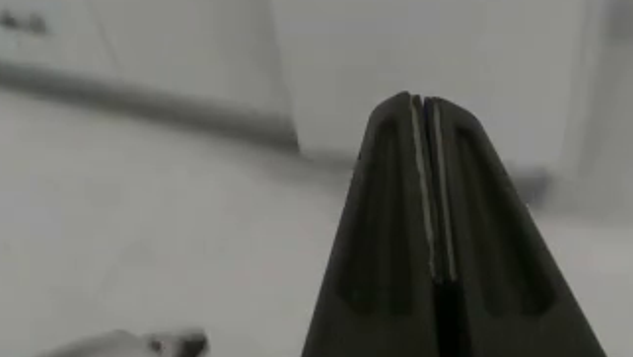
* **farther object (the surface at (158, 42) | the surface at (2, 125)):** the surface at (2, 125)
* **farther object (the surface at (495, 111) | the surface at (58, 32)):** the surface at (58, 32)
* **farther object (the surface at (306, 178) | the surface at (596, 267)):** the surface at (306, 178)
